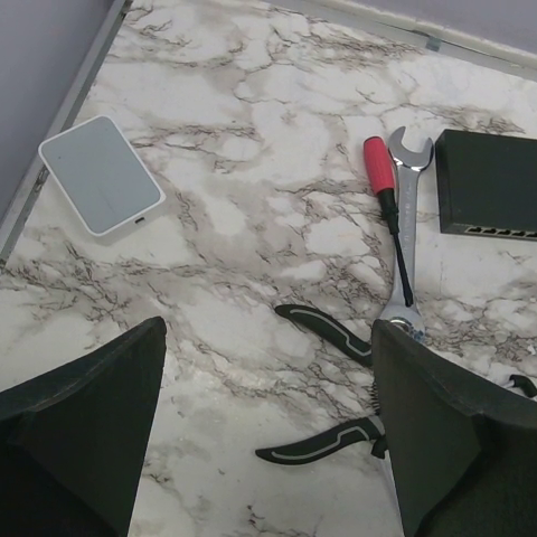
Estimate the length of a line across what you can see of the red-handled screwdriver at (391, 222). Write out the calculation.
Physical size ≈ 16.5 cm
Opposite edges: (372, 137), (410, 306)
Size in pixels = √((410 - 372)² + (306 - 137)²) = 173 px
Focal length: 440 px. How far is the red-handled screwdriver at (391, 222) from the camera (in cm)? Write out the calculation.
Distance = focal length × physical size / size in pixels = 440 × 16.5 / 173 = 42.0 cm
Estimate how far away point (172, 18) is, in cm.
45.6
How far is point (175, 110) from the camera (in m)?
0.422
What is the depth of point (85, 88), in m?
0.425
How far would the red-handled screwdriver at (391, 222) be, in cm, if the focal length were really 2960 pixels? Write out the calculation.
Distance = focal length × physical size / size in pixels = 2960 × 16.5 / 173 = 282.3 cm
